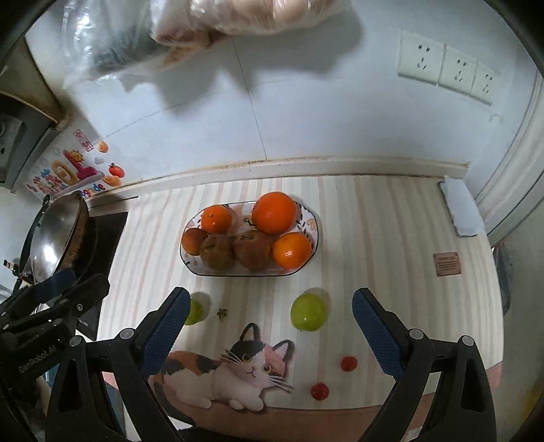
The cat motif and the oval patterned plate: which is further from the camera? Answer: oval patterned plate
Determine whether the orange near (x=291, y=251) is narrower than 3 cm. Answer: no
